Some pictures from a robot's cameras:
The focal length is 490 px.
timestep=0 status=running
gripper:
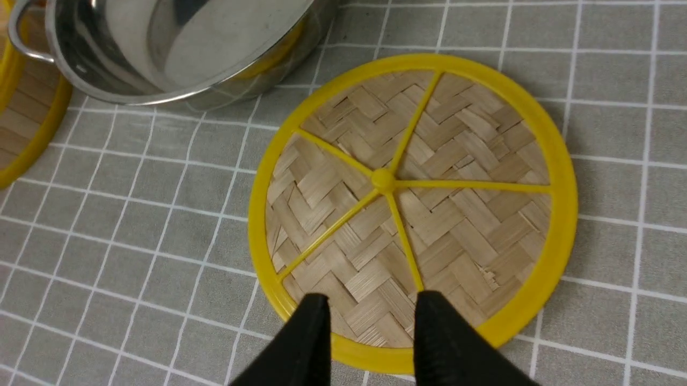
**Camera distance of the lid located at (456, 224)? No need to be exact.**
Approximately 0.30 m.

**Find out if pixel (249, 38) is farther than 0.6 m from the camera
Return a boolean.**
False

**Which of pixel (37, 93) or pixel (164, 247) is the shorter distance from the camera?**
Pixel (164, 247), by the look of it.

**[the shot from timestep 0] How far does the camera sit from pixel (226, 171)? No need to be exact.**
0.40 m or so.

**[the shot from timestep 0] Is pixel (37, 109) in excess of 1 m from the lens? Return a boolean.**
False

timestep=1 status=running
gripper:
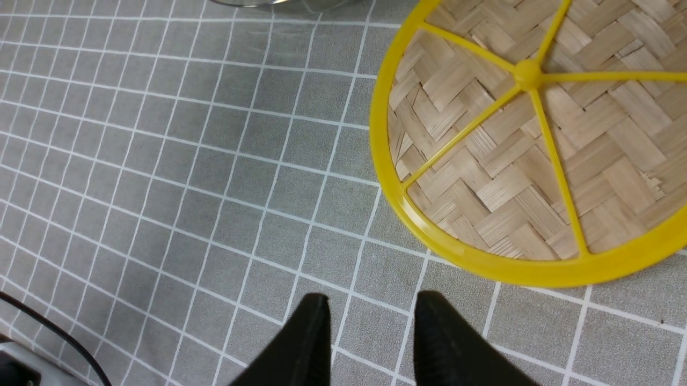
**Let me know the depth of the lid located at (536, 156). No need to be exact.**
Roughly 0.28 m.

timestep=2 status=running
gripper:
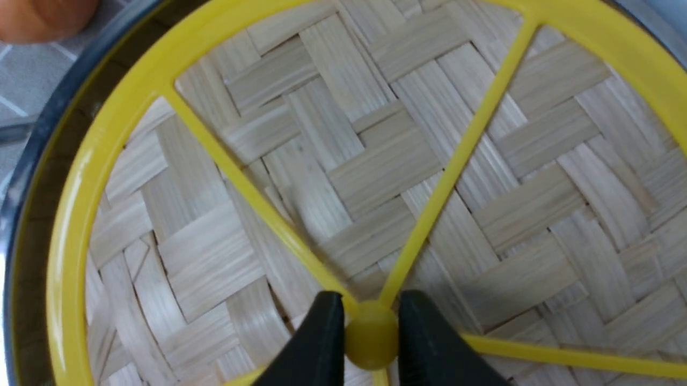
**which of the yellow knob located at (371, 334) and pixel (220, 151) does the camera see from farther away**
Pixel (220, 151) is more distant.

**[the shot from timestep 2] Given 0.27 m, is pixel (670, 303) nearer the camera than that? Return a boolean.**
True

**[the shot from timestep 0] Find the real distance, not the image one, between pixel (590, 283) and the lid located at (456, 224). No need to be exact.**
Around 0.08 m, point to point.

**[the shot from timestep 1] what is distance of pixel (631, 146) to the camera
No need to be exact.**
The camera is 0.26 m from pixel (631, 146).

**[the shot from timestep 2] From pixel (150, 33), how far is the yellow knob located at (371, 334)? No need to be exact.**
About 0.15 m.

